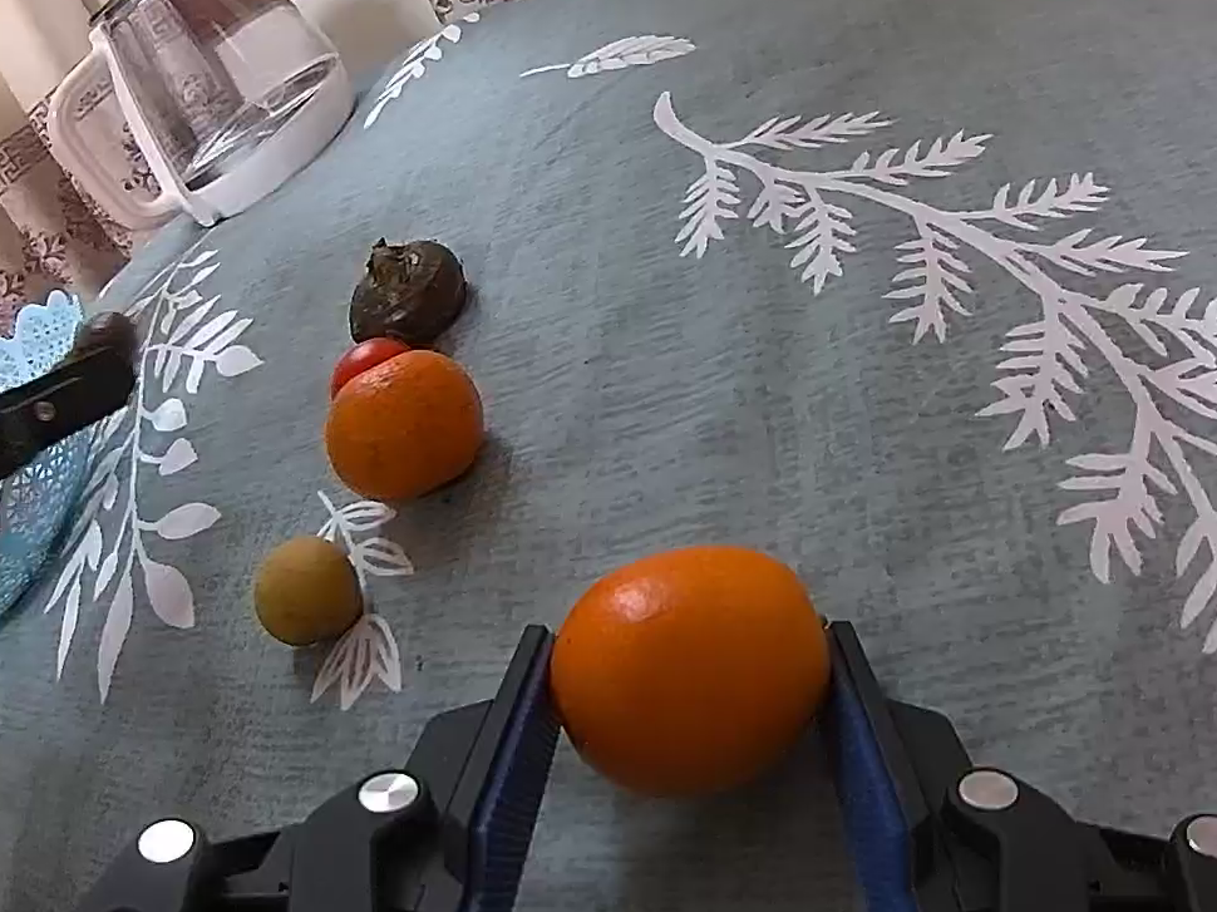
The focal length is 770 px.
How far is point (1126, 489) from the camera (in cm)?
12.6
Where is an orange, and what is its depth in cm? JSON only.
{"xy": [691, 659], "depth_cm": 9.8}
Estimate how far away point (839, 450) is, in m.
0.154
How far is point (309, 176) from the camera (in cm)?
40.5
